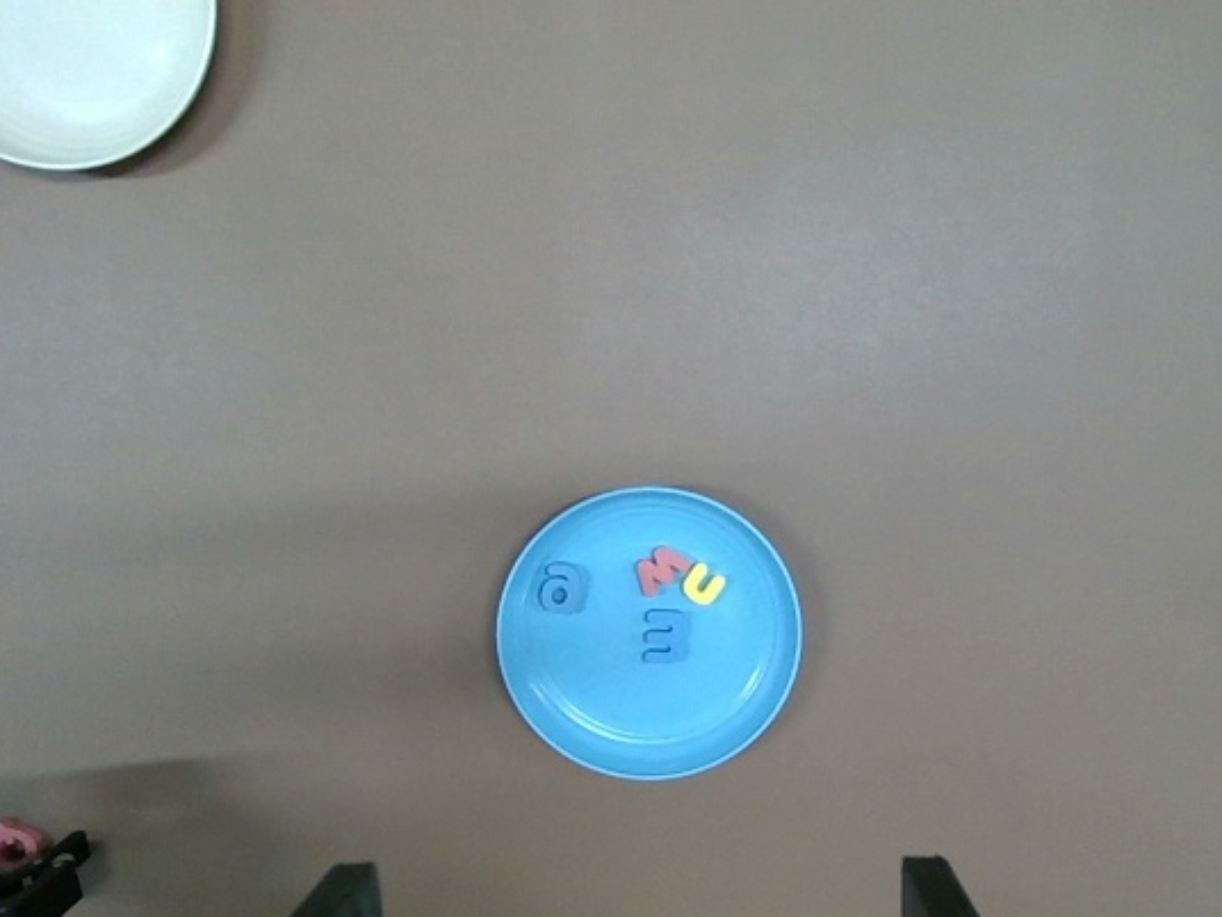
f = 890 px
the blue plate seen at <648, 628> real width:
7.8 inches.
